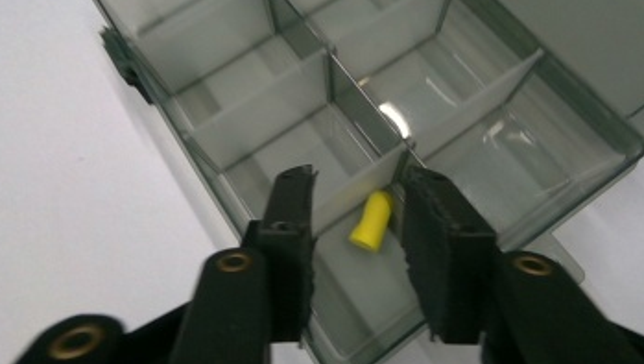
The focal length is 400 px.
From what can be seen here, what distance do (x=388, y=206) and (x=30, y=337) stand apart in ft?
0.523

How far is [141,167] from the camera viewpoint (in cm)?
18.7

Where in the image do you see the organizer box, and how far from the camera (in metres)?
(205, 30), 0.172 metres

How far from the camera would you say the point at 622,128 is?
0.137 meters

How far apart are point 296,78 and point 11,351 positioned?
0.163 m

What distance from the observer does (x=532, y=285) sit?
6.3 centimetres

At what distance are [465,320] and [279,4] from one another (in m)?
0.144

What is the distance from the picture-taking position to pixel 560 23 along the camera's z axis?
19.2 centimetres

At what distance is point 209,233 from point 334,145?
6.8 cm

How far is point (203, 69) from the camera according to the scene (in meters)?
0.192

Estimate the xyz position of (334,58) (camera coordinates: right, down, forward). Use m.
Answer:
(0.005, -0.046, 0.147)

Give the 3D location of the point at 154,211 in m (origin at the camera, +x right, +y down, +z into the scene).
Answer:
(-0.076, 0.013, 0.180)

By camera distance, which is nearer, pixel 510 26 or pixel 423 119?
pixel 510 26

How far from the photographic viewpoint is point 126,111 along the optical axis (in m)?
0.196

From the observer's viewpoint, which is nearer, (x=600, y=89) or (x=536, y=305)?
(x=536, y=305)

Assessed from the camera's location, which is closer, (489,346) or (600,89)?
(489,346)

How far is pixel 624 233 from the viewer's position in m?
0.166

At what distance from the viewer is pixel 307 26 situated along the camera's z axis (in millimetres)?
156
